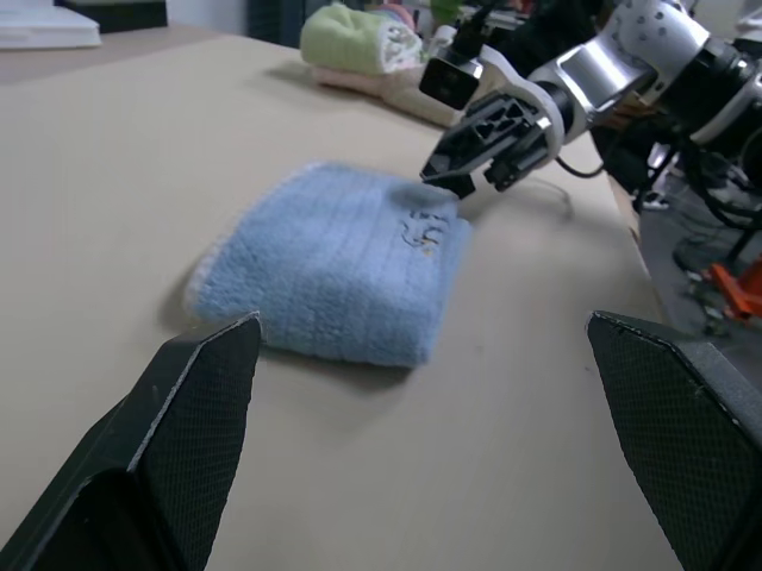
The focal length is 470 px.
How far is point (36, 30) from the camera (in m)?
0.54
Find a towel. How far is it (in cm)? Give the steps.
Pixel: (345, 258)
Endpoints: (232, 232), (448, 294)
Size in pixels = √((448 - 232)² + (294 - 232)²) = 225 px
Real size ≈ 11.3 cm
Distance from the camera = focal length × real size / size in pixels = 470 × 11.3 / 225 = 23.6 cm
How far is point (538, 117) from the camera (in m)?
0.33
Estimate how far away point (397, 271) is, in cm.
22.7
